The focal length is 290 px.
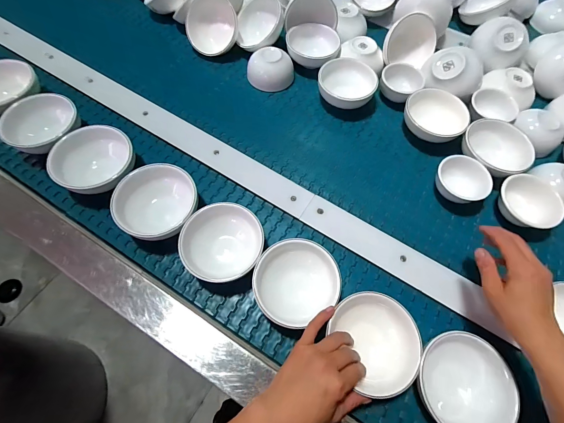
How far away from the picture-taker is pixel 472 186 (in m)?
0.47

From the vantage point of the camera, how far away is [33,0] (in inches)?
28.29

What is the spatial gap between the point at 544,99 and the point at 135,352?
1353 mm

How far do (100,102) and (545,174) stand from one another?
817 millimetres

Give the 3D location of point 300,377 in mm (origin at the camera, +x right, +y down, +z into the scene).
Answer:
(20, 178, 313)

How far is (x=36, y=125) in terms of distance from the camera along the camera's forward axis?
487 mm

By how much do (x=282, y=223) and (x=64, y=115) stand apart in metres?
0.43

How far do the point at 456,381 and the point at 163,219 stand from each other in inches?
18.76

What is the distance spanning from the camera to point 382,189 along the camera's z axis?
0.51 metres

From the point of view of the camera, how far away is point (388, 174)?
518mm

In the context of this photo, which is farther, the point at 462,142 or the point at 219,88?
the point at 219,88

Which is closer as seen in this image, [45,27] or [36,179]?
[36,179]

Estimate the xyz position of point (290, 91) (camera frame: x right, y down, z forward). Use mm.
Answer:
(19, -252, 604)

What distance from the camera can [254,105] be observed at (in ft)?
1.95

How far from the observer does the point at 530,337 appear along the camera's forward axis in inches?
11.45

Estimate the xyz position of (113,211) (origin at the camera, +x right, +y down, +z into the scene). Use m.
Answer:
(-0.239, 0.000, 0.421)

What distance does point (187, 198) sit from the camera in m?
0.47

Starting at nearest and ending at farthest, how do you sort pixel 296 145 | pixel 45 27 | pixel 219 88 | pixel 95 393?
pixel 296 145, pixel 219 88, pixel 45 27, pixel 95 393

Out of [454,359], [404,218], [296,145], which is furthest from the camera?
[296,145]

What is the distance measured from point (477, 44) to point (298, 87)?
402 mm

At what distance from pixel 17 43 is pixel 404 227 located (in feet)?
2.87

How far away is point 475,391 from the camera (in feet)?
1.18
